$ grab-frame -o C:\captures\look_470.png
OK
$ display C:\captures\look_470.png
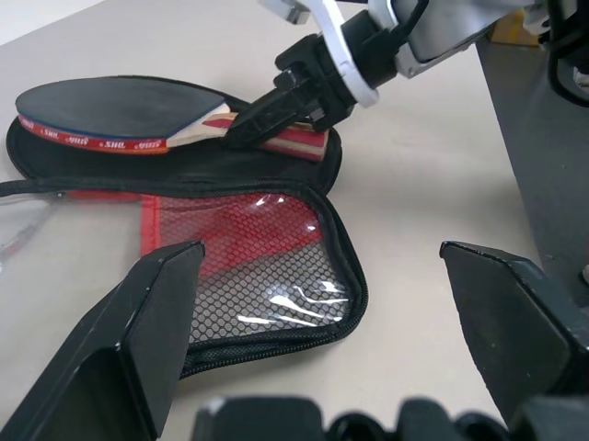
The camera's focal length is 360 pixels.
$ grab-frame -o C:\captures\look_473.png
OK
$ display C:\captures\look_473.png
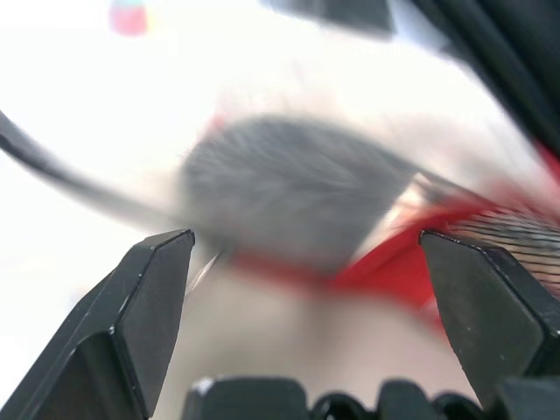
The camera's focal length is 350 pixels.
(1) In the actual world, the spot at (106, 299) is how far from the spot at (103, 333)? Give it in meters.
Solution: ~0.008 m
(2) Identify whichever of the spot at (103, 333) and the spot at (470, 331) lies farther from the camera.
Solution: The spot at (470, 331)
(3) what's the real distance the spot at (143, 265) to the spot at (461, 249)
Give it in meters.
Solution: ~0.074 m
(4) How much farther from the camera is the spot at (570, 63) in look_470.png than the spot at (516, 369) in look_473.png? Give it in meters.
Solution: 0.141 m
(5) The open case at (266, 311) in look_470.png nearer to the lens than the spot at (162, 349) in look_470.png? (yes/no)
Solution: No
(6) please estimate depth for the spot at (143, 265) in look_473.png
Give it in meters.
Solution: ~0.070 m
